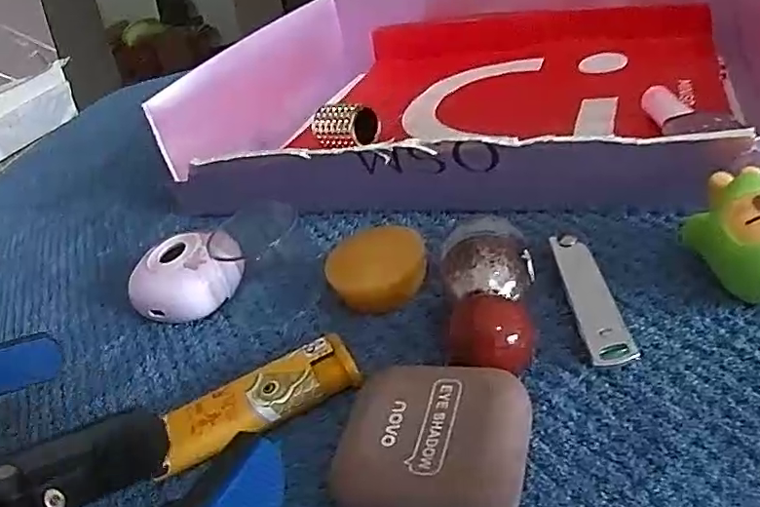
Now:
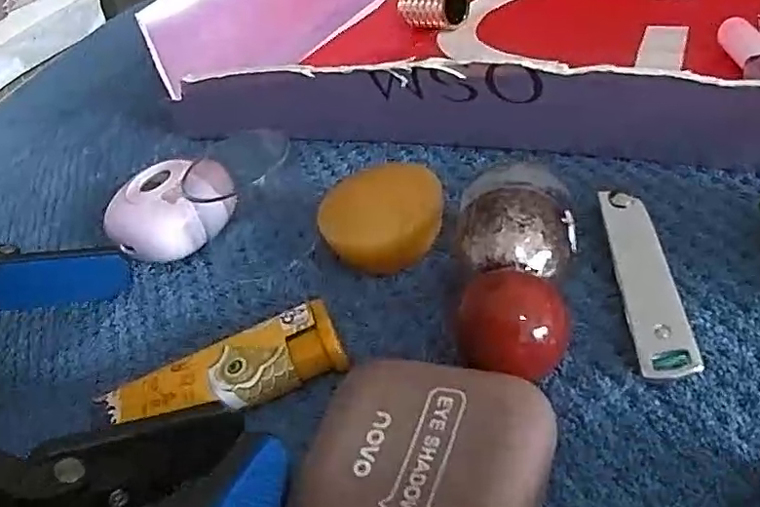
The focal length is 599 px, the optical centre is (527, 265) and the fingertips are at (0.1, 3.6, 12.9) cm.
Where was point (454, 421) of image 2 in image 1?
[454, 401]
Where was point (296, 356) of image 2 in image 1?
[321, 376]
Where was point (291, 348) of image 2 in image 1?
[316, 370]
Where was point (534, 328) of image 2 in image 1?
[507, 335]
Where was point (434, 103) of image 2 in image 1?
[411, 176]
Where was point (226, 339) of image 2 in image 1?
[257, 369]
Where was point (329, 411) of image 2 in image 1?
[355, 407]
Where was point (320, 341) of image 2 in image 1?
[339, 363]
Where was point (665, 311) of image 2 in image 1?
[607, 319]
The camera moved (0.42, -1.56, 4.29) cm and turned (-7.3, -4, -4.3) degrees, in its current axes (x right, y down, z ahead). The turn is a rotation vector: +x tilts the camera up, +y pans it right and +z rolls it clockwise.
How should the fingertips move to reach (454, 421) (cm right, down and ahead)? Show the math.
Same point in image 1: (454, 401)
Lens distortion: small
Without the rotation = (454, 401) rotated by (7.3, 4, 4.3) degrees = (490, 318)
Disparity in y = 318 - 421 = -103 px
Pixels from centre = 318 - 265 = 53 px
Depth = (focal length · move down - pixels from centre · move ahead) / disparity = (599 · (-1.56) - 53 · 4.29) / (-103) = (-934.44 - 227.37) / (-103) = -1161.81 / (-103) = 11.3 cm
Right of the camera = (x - centre x) · depth / focal length = (454 - 527) · 11.3 / 599 = -1.4 cm
Down from the camera = (y - centre y) · depth / focal length = (421 - 265) · 11.3 / 599 = 2.9 cm
Offset = (right, down, depth) - fingertips = (-1.4, 2.9, 11.3) - (0.1, 3.6, 12.9) = (-1.5, -0.7, -1.6) cm
Between the fingers? maybe
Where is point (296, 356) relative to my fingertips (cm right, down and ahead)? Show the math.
Same point in image 1: (321, 376)
Lens distortion: noticeable, but triangulation still works here
Without the rotation = (321, 376) rotated by (7.3, 4, 4.3) degrees = (365, 283)
Disparity in y = 283 - 356 = -73 px
Pixels from centre = 283 - 265 = 18 px
Depth = (focal length · move down - pixels from centre · move ahead) / disparity = (599 · (-1.56) - 18 · 4.29) / (-73) = (-934.44 - 77.22) / (-73) = -1011.66 / (-73) = 13.9 cm
Right of the camera ≈ -5.7 cm
Down from the camera ≈ 2.2 cm
Offset = (right, down, depth) - fingertips = (-5.7, 2.2, 13.9) - (0.1, 3.6, 12.9) = (-5.8, -1.4, 1.0) cm
Between the fingers? no
